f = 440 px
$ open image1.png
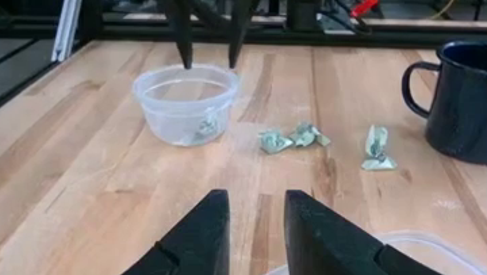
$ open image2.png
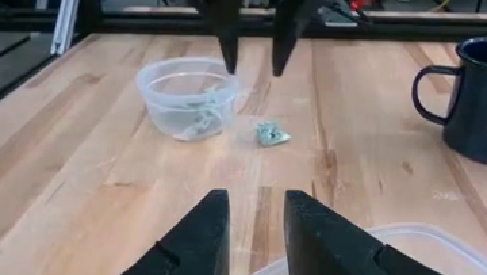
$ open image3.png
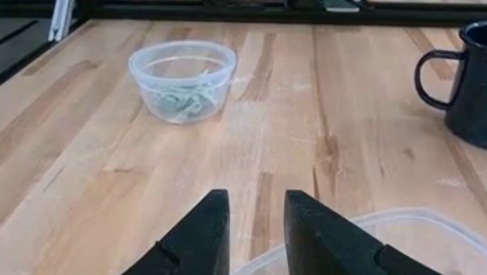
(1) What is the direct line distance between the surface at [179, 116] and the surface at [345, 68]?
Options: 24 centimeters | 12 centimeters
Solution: 24 centimeters
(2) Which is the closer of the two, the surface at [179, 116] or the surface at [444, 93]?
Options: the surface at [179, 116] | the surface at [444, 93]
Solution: the surface at [179, 116]
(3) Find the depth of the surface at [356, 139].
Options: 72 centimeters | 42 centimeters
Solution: 42 centimeters
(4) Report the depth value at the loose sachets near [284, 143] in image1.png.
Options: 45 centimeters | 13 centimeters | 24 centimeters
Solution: 45 centimeters
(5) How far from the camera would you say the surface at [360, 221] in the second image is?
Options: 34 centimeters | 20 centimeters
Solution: 34 centimeters
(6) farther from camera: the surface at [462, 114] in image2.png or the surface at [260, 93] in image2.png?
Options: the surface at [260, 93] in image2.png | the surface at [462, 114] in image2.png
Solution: the surface at [260, 93] in image2.png
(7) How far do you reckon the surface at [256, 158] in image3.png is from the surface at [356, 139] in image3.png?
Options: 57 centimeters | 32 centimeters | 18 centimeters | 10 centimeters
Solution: 10 centimeters
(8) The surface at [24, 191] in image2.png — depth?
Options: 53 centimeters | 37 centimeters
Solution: 37 centimeters
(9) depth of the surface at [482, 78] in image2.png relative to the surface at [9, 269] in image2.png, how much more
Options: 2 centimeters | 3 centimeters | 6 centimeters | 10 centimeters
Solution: 10 centimeters
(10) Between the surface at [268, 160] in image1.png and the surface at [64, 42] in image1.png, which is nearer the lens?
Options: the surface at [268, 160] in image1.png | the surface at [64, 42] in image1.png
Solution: the surface at [268, 160] in image1.png
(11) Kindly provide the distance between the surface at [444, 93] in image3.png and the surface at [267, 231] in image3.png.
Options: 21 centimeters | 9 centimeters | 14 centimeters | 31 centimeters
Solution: 31 centimeters
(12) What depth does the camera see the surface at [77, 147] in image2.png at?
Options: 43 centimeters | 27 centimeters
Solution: 43 centimeters
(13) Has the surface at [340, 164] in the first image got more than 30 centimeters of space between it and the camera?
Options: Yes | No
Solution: Yes
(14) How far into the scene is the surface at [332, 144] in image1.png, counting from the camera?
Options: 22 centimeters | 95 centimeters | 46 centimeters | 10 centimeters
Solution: 46 centimeters
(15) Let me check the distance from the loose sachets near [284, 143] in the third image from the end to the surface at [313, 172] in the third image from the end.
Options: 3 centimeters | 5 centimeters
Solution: 5 centimeters
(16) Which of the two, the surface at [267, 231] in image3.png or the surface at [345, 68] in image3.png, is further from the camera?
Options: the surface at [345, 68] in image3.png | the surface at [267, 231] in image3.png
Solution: the surface at [345, 68] in image3.png
